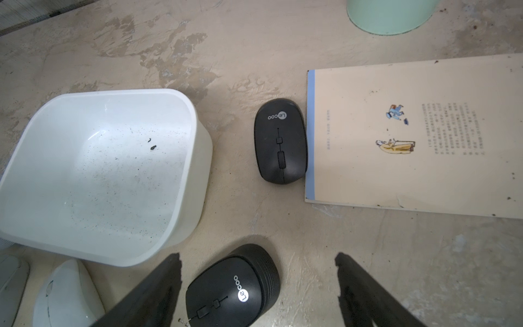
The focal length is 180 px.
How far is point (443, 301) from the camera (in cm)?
15.6
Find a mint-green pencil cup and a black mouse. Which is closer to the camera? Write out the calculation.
Mint-green pencil cup: at (384, 17), depth ~ 22.3 cm
Black mouse: at (280, 138), depth ~ 19.8 cm
Depths: 19.8 < 22.3
Closer to the camera: black mouse
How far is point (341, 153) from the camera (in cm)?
20.4
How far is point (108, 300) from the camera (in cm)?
21.9
